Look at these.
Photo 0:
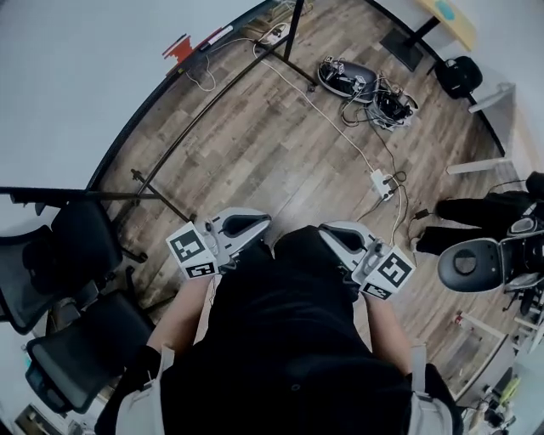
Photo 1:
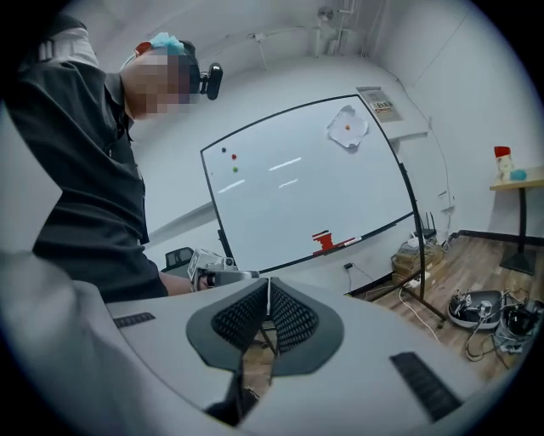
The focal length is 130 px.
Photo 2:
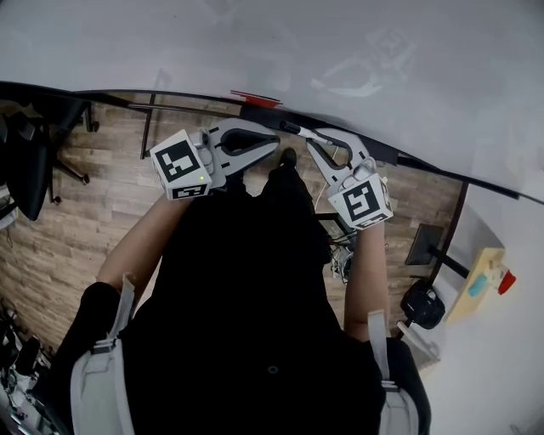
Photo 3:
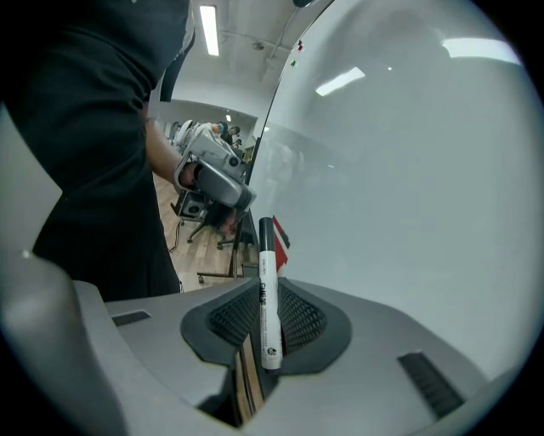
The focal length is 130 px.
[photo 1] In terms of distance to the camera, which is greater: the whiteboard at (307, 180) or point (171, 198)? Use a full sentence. Between the whiteboard at (307, 180) and point (171, 198), the greater distance from the camera belongs to point (171, 198).
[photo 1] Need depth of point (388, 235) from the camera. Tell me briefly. The distance from the camera to point (388, 235) is 110.1 cm.
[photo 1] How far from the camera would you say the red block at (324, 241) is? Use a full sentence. The estimated depth of the red block at (324, 241) from the camera is 67.6 cm.
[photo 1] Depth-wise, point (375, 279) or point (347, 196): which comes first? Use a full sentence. Comparing point (375, 279) with point (347, 196), the nearer to the camera is point (347, 196).
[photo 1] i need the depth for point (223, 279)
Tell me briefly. The z-distance from the camera to point (223, 279) is 18.5 cm.
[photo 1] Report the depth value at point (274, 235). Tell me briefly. Along the camera's viewing axis, point (274, 235) is 71.7 cm out.
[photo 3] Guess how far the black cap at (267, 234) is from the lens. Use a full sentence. The photo places the black cap at (267, 234) at a depth of 12.6 cm.
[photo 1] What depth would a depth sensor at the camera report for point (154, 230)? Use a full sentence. Judging by eye, point (154, 230) is 149.6 cm from the camera.
